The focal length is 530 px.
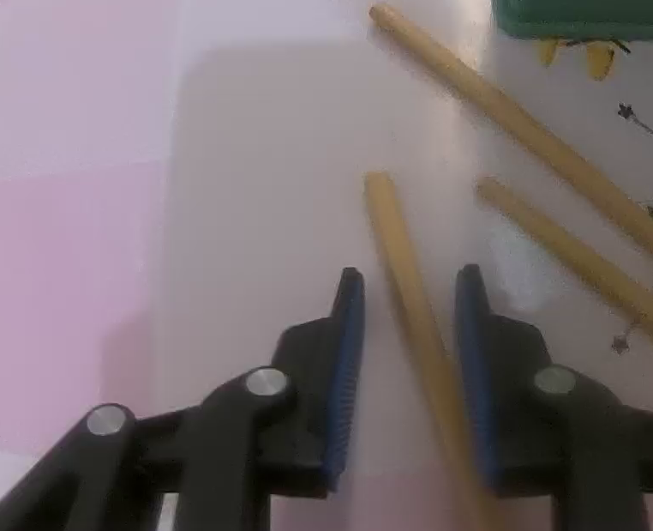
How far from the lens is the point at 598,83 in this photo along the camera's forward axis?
0.139 meters

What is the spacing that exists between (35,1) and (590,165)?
0.808 feet

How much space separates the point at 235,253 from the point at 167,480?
74mm

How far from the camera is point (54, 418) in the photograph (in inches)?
5.34

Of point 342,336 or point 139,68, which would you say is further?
point 139,68

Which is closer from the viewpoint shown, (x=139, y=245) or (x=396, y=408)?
(x=396, y=408)

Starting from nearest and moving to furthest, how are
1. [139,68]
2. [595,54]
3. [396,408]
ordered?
1. [396,408]
2. [595,54]
3. [139,68]

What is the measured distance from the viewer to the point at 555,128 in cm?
13.7

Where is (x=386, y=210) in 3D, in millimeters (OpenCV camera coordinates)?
(16, -14, 136)

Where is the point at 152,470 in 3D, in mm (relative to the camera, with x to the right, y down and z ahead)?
(-29, 34, 79)

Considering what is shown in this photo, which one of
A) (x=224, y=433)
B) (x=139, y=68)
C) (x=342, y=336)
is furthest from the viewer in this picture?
(x=139, y=68)

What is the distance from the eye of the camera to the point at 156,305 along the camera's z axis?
0.141m

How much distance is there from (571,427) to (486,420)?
0.014 meters

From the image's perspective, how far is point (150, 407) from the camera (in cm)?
13.2

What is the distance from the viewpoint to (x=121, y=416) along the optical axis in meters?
0.079

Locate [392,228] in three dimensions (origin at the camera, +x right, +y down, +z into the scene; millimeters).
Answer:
(17, -9, 134)

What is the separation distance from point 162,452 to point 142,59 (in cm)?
14.5

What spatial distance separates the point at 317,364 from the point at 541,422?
3.9 centimetres

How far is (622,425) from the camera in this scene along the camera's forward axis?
0.068 meters

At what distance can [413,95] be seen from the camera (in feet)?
0.487

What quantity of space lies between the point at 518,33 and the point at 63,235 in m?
0.160

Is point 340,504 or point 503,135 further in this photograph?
point 503,135

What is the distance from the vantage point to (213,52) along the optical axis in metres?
0.168
